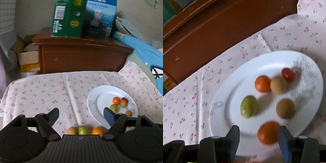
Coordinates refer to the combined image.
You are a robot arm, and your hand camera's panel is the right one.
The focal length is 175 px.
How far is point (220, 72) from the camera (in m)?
0.413
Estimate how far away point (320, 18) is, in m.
0.343
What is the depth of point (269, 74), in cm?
31.7
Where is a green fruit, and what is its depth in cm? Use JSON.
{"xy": [248, 106], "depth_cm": 26.0}
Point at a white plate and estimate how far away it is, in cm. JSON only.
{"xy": [226, 109], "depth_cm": 30.9}
